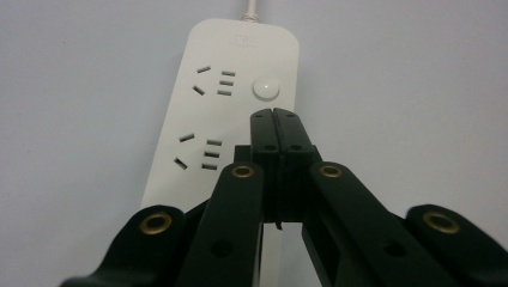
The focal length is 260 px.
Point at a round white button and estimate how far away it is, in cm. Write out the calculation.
Location: (267, 85)
Opposite edges: (253, 89), (278, 89)
Apparent size = 278 - 253 = 25 px
True size: about 1.4 cm
Distance from the camera = focal length * true size / apparent size = 260 * 1.4 / 25 = 14.6 cm
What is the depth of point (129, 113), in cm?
17.5
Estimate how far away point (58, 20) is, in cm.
20.5
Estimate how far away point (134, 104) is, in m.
0.177
